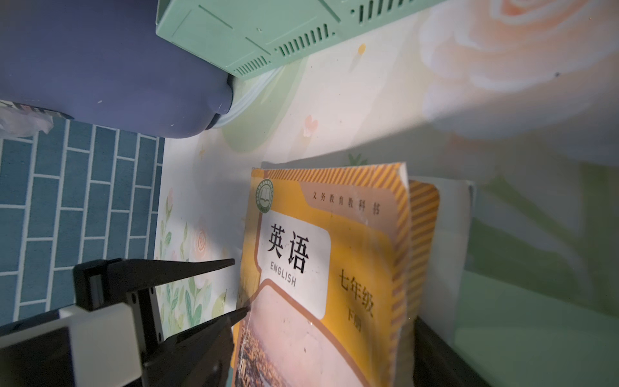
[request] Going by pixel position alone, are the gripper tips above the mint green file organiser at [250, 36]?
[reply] no
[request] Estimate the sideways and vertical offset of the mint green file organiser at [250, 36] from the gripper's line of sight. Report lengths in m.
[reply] left by 0.050 and up by 0.118
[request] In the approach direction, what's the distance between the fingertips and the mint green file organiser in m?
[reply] 0.145
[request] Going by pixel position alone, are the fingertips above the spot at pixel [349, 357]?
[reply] yes
